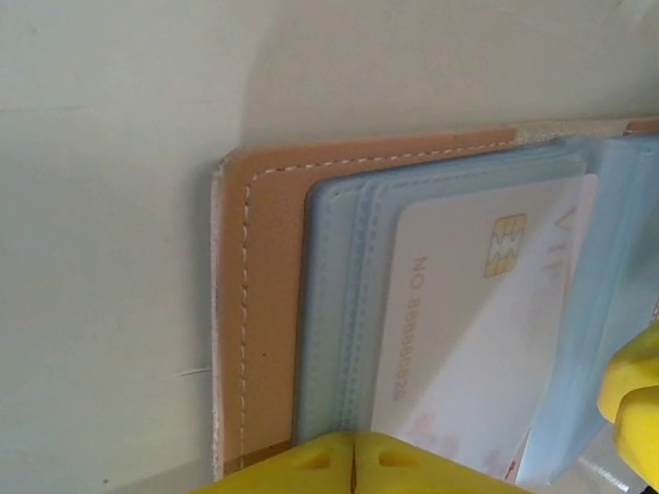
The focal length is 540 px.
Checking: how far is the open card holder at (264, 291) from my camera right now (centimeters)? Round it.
7 centimeters
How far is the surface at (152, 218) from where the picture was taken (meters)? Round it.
0.07 meters
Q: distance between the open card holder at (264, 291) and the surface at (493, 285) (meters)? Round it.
0.05 meters
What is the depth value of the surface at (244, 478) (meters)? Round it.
0.07 meters
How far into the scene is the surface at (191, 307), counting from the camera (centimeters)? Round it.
7 centimeters
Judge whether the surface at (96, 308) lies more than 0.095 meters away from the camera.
No
